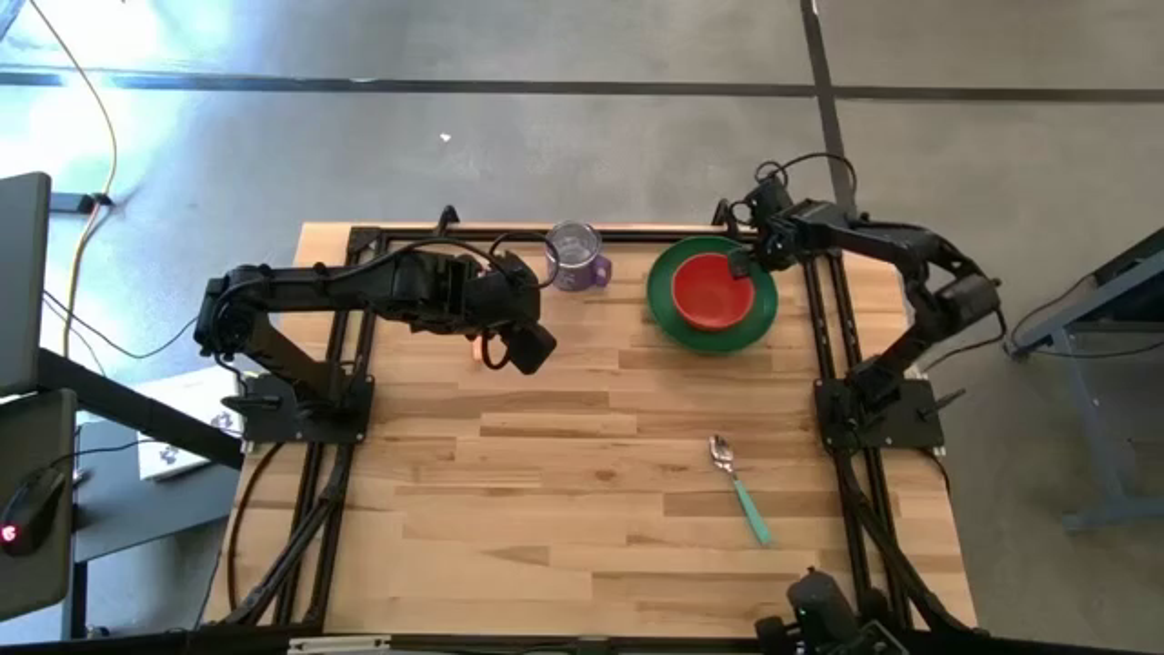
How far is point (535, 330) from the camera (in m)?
0.756
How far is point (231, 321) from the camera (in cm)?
64.0
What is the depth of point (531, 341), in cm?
75.2
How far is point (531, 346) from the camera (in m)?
0.752
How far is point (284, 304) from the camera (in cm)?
62.7
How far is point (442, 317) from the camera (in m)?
0.627
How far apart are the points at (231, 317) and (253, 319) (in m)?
0.022
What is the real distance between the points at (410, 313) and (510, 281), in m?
0.112
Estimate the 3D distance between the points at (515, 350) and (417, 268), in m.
0.191
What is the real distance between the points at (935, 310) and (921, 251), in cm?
7.5
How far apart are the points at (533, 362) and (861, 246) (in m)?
0.474
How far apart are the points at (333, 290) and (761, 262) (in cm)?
74.4
